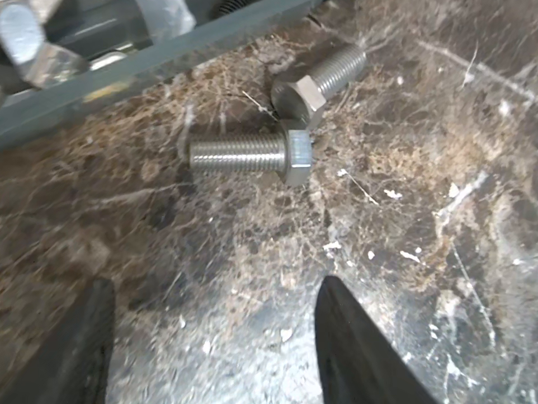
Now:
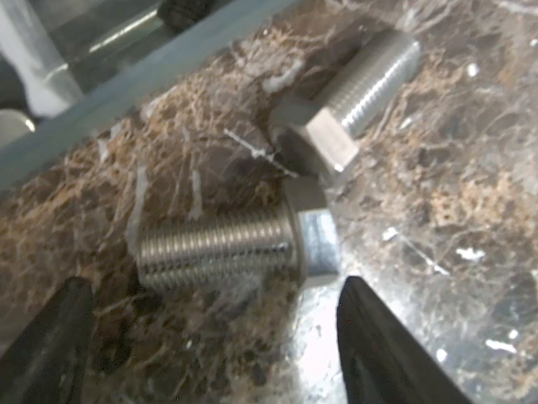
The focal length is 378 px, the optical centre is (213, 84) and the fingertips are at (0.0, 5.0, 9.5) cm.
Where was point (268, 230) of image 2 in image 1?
[270, 145]
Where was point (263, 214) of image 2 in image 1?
[267, 136]
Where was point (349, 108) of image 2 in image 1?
[322, 81]
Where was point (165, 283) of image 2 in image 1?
[205, 167]
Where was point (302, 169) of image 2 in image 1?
[291, 116]
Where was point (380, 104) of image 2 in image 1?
[342, 84]
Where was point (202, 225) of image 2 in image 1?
[230, 138]
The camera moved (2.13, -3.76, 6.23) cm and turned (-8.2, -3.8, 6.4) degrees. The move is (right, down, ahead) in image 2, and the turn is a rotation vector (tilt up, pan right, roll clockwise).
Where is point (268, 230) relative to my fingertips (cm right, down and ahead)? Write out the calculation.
In image 1: (270, 145)
Lens distortion: small
Without the rotation = (270, 145) rotated by (8.2, 3.8, -6.4) degrees = (299, 83)
Disparity in y = 83 − 230 = -147 px
Pixels from centre = 83 − 84 = -1 px
Depth = (focal length × move down − pixels from centre × move ahead) ÷ disparity = (378 × (-3.76) − (-1) × 6.23) ÷ (-147) = (-1421.28 − (-6.23)) ÷ (-147) = -1415.05 ÷ (-147) = 9.6 cm
Right of the camera ≈ 1.4 cm
Down from the camera ≈ 3.5 cm
Offset = (right, down, depth) − fingertips = (1.4, 3.5, 9.6) − (0.0, 5.0, 9.5) = (1.4, -1.5, 0.1) cm
Between the fingers? maybe
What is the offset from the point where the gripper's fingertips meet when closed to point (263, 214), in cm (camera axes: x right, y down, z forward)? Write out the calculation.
In image 1: (267, 136)
Lens distortion: small
Without the rotation = (267, 136) rotated by (8.2, 3.8, -6.4) degrees = (295, 74)
Disparity in y = 74 − 214 = -140 px
Pixels from centre = 74 − 84 = -10 px
Depth = (focal length × move down − pixels from centre × move ahead) ÷ disparity = (378 × (-3.76) − (-10) × 6.23) ÷ (-140) = (-1421.28 − (-62.3)) ÷ (-140) = -1358.98 ÷ (-140) = 9.7 cm
Right of the camera ≈ 1.3 cm
Down from the camera ≈ 3.1 cm
Offset = (right, down, depth) − fingertips = (1.3, 3.1, 9.7) − (0.0, 5.0, 9.5) = (1.3, -1.9, 0.2) cm
Between the fingers? maybe
